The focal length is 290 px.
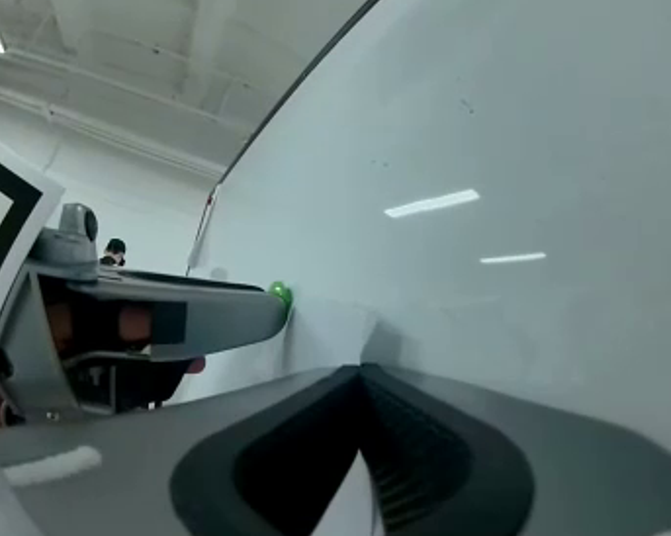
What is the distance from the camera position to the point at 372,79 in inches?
6.77

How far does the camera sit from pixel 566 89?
65mm

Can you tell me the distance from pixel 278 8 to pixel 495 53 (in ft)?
9.329

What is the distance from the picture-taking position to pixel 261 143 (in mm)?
429

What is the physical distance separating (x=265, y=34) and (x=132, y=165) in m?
2.168

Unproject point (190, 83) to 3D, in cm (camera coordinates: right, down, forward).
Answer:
(-173.8, -206.9, 285.5)

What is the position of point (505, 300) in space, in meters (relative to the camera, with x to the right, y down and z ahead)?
(0.048, 0.010, 0.077)

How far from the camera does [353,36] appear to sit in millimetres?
227

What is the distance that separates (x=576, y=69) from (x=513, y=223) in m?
0.056

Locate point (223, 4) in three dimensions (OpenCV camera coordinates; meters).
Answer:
(-1.045, -2.237, 1.902)

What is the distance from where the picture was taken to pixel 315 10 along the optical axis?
6.275ft

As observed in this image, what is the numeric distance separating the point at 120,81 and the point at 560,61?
4.258 m

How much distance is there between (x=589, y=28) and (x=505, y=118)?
0.145 feet

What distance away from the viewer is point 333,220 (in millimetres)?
171

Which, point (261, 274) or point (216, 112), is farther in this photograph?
point (216, 112)

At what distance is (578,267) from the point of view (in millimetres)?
61

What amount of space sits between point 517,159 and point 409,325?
0.069 meters

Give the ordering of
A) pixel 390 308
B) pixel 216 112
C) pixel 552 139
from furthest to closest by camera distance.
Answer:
1. pixel 216 112
2. pixel 390 308
3. pixel 552 139

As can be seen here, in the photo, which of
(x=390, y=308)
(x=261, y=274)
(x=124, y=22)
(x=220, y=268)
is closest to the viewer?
(x=390, y=308)

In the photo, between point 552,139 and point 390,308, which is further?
point 390,308

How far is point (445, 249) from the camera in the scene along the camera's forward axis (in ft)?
0.326

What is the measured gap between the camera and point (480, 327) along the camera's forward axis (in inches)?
3.25

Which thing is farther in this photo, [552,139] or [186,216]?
[186,216]
